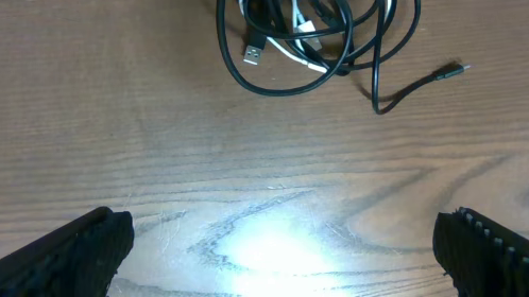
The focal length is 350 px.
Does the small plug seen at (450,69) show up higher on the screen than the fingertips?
yes

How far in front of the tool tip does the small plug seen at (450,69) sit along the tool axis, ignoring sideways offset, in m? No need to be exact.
0.23 m

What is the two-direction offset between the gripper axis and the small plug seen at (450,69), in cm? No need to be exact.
right 15 cm and down 4 cm

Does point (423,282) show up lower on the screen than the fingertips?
yes

